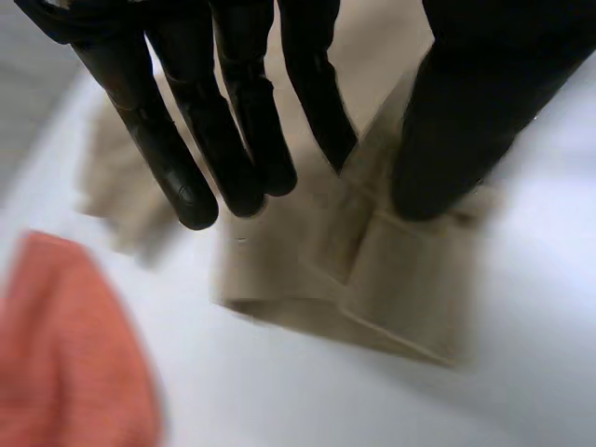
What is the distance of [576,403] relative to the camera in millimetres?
149

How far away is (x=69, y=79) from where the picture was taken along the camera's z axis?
0.691 meters

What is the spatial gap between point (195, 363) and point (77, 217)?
10.98 inches

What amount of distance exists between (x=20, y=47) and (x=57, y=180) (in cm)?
30.0

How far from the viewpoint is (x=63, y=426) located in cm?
27.8

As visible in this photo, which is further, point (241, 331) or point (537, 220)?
point (241, 331)

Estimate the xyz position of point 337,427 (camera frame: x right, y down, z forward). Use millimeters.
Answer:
(20, 105, 190)

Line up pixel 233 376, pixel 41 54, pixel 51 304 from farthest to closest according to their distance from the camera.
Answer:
pixel 41 54 → pixel 51 304 → pixel 233 376

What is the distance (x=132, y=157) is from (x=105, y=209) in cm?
6.4

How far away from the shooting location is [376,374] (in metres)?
0.192

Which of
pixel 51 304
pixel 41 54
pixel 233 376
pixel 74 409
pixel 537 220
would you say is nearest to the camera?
pixel 537 220

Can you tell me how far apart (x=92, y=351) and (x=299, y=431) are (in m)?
0.193

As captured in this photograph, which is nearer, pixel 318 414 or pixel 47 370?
pixel 318 414

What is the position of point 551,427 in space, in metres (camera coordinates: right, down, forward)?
(0.105, 0.084, 0.150)

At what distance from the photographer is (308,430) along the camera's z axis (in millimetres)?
196

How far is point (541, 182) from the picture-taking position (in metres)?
0.185

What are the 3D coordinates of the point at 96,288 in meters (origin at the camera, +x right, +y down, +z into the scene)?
(-0.184, 0.056, 0.329)

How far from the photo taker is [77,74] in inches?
27.54

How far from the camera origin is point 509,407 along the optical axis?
16.0 centimetres

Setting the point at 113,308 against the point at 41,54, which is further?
the point at 41,54

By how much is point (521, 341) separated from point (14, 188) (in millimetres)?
754

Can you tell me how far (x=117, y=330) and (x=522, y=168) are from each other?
30.6cm

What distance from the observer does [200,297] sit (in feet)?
0.885
